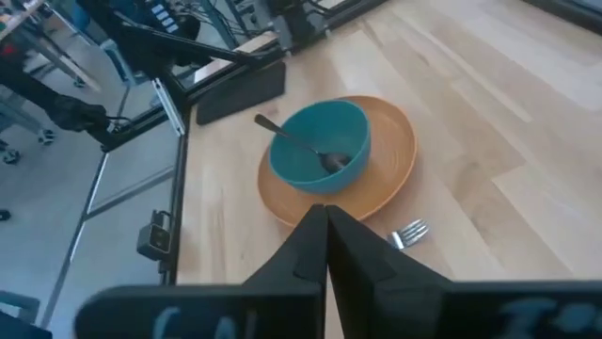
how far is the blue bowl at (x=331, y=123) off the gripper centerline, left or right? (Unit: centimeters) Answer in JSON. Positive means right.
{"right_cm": 3.9}
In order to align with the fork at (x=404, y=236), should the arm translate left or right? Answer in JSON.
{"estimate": "right"}
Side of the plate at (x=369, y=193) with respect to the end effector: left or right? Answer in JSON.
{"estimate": "right"}
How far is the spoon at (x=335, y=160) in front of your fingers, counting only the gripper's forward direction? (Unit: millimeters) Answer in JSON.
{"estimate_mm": 346}
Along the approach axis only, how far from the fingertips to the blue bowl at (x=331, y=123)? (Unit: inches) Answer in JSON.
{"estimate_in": 15.4}
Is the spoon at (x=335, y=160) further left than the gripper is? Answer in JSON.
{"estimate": false}
